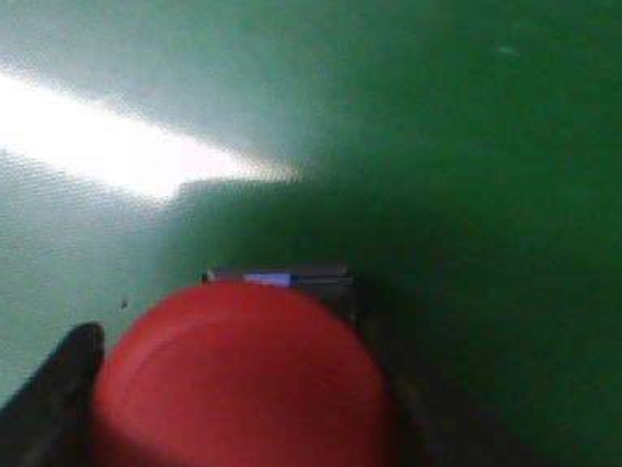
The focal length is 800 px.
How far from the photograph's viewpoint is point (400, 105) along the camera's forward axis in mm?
176

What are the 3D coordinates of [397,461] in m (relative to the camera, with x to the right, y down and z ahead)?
(0.009, 0.025, 0.094)

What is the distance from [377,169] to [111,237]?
0.196 feet

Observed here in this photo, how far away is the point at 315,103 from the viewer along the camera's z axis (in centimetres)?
17.4

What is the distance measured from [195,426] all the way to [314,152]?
0.10 meters

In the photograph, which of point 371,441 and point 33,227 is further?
point 33,227

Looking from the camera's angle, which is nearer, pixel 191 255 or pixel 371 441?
pixel 371 441

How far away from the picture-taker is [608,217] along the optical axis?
0.18 m

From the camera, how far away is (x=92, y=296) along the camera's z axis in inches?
6.78

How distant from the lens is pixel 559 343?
17.9 centimetres

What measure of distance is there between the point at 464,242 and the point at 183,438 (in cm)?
10.2

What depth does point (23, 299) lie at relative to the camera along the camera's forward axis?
0.17 metres

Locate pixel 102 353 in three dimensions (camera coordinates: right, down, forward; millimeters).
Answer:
(-27, 15, 103)

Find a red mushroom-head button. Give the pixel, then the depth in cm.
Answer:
(242,418), 8.9 cm

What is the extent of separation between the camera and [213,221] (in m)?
0.17

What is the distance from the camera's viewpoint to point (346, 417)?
9.2 cm

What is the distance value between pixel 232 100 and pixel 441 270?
0.190ft
